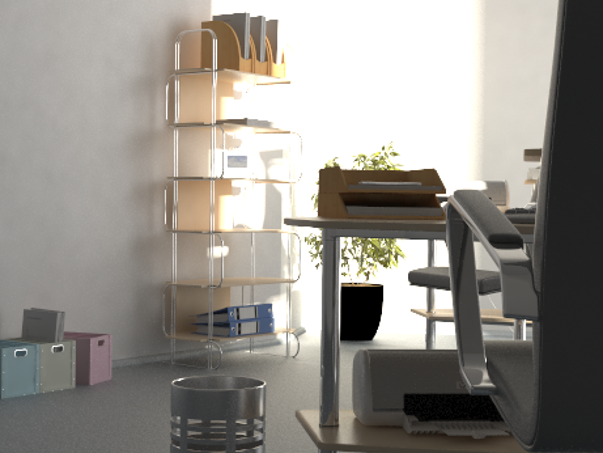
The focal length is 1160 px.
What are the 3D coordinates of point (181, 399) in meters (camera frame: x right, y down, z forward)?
(-0.26, 0.37, 2.48)

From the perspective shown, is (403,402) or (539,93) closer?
(403,402)

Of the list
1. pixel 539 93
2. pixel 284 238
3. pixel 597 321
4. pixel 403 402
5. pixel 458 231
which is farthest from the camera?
pixel 539 93

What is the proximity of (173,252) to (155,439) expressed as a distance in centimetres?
184

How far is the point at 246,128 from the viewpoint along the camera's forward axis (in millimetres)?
5599

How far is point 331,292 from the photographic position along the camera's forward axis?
251cm

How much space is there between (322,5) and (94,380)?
10.3 feet

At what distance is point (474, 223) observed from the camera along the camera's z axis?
1.59 meters

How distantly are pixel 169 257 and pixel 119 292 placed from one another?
1.18 ft

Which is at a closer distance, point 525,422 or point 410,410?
point 525,422

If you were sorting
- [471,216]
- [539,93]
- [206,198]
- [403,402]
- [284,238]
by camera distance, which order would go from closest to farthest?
[471,216] → [403,402] → [206,198] → [284,238] → [539,93]

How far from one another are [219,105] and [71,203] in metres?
1.02

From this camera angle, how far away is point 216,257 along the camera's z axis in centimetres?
593

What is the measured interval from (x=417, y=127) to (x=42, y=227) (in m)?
2.74

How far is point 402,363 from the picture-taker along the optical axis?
8.32 feet

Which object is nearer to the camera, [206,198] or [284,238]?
[206,198]

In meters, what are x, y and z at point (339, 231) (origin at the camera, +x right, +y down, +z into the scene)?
(0.08, 0.01, 2.50)

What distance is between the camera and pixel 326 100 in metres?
7.09

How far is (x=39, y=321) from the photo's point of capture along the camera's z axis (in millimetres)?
4749

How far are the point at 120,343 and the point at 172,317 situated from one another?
268mm

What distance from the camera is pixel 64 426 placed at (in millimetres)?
3938

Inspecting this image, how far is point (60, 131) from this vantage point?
201 inches

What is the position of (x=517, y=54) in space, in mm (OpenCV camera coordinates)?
(1283, -1023, 6869)
